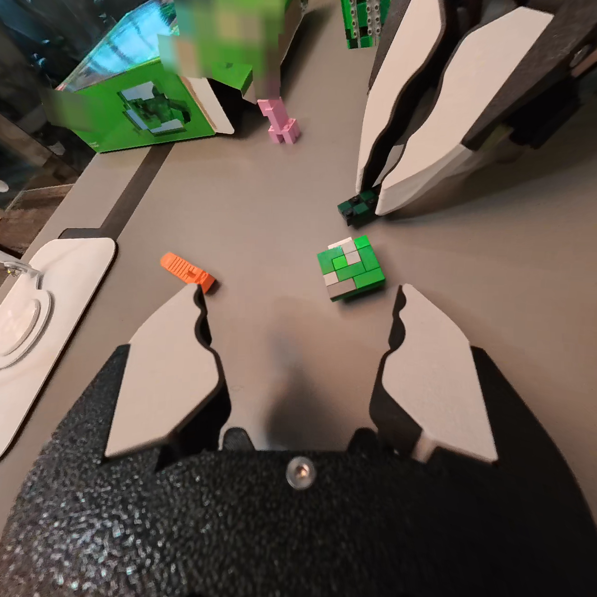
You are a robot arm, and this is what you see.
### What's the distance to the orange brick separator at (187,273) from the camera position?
19.6 cm

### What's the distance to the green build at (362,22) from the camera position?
24.4 cm

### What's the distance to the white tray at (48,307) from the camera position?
25.7 cm

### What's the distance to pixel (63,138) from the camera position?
217.4 cm

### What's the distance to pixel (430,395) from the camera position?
6.9 cm

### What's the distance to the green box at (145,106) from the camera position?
28.6 cm

